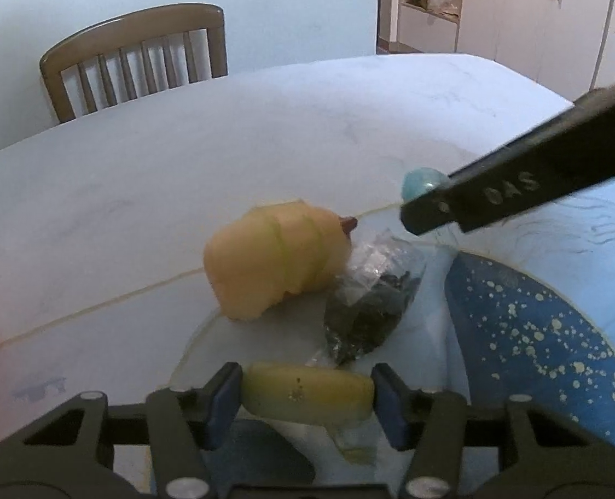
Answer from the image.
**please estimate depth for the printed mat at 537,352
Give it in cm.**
18.1

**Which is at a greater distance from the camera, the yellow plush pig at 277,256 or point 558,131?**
yellow plush pig at 277,256

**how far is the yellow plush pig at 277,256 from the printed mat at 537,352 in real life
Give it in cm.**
14.0

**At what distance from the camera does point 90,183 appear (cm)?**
30.1

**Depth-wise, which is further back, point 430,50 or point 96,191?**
point 430,50

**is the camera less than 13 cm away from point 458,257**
Nope

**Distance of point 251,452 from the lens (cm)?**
15.2

